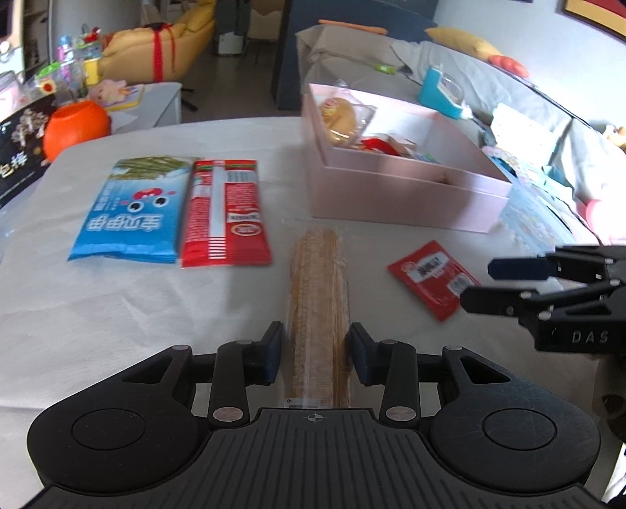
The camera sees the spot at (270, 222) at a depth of 23.3 cm.
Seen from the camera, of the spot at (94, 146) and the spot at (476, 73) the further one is the spot at (476, 73).
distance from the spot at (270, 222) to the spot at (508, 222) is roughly 48.2 cm
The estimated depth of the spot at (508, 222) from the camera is 47.6 cm.
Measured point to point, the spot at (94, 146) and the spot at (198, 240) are 25.8 cm apart.
